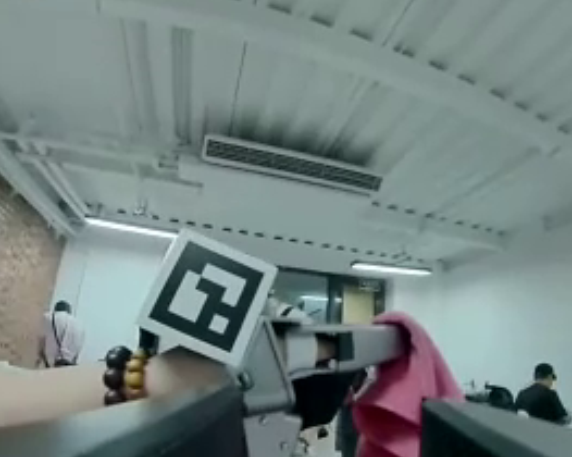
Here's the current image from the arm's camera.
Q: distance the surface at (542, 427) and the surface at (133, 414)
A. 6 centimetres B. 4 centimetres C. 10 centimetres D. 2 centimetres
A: C.
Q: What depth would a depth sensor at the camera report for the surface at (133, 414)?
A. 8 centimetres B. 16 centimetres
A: A.
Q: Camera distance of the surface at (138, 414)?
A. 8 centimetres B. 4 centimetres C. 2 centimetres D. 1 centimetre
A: A.
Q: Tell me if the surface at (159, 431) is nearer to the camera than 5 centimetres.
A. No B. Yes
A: A.
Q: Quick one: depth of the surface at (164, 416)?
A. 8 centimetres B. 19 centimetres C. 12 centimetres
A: A.
